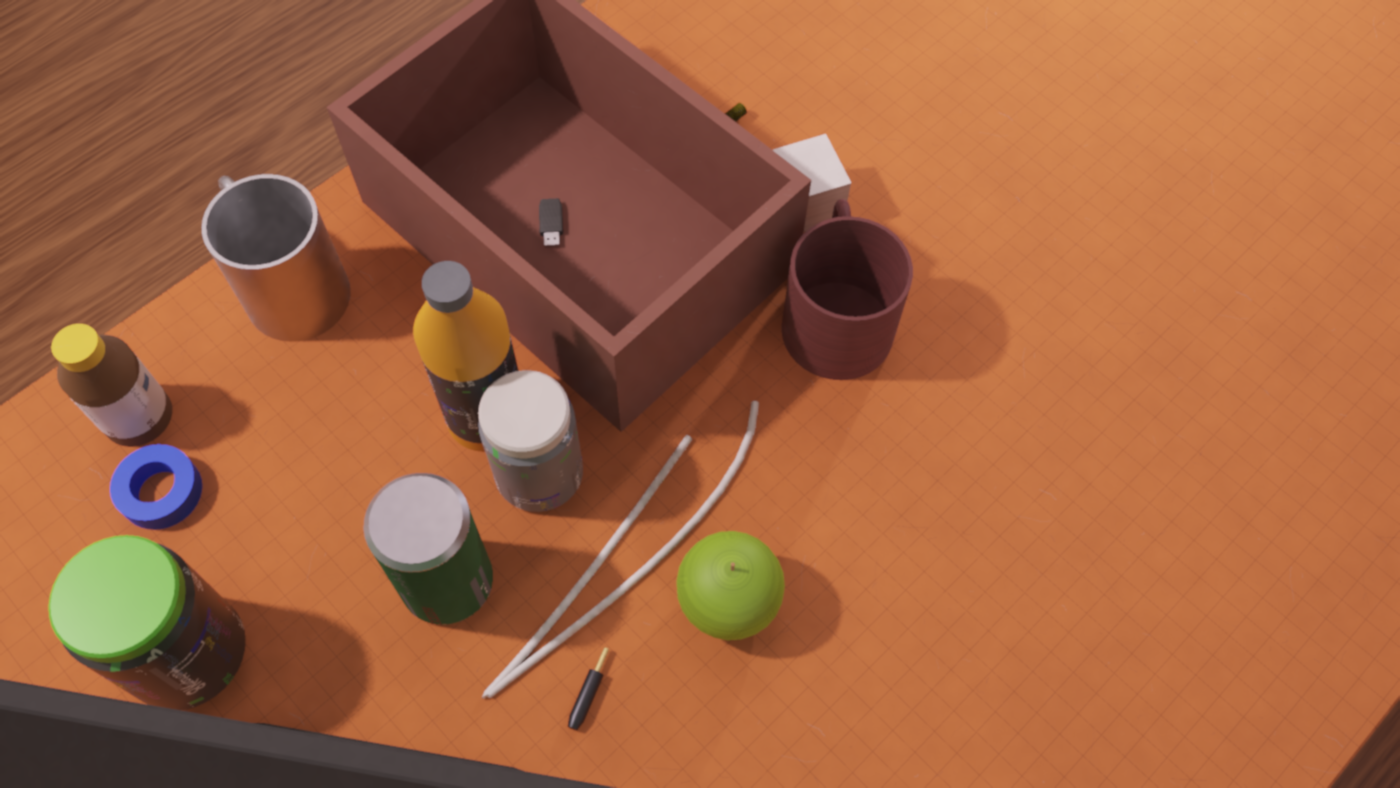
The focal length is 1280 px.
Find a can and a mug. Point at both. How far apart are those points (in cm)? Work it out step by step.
Can: at (429, 547), depth ≈ 78.9 cm
Mug: at (268, 235), depth ≈ 99.1 cm
Difference in the image plane ≈ 27.4 cm
Depth difference = 99.1 - 78.9 = 20.2 cm
Total distance = √(difference in the image plane² + depth difference²) = √(27.4² + 20.2²) = 34.0 cm
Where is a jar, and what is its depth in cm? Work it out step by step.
Pixel: (147, 622)
Opposite edges: (111, 682), (185, 562)
Span in pixels = √((185 - 111)² + (682 - 562)²) = 141 px
Real span ≈ 8.2 cm
Distance from the camera = focal length × real span / span in pixels = 1280 × 8.2 / 141 = 74.4 cm
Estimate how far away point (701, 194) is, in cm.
103.7
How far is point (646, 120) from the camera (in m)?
1.019
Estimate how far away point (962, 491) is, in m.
0.943
